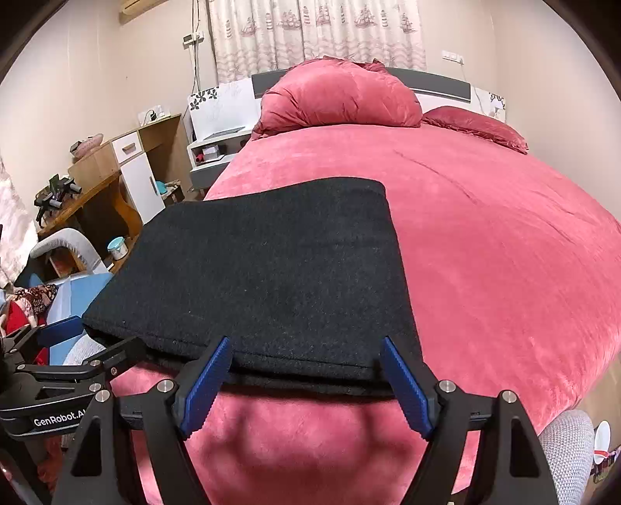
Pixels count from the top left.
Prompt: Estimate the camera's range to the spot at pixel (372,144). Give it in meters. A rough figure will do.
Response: approx. 0.63 m

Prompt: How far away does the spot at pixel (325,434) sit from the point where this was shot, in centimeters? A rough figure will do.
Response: approx. 14 cm

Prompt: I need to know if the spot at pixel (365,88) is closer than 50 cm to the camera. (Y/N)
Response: N

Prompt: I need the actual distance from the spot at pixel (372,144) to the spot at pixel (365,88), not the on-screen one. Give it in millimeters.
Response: approx. 558 mm

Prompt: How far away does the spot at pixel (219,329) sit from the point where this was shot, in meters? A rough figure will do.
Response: approx. 0.16 m

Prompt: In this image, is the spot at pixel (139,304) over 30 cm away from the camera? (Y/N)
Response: N

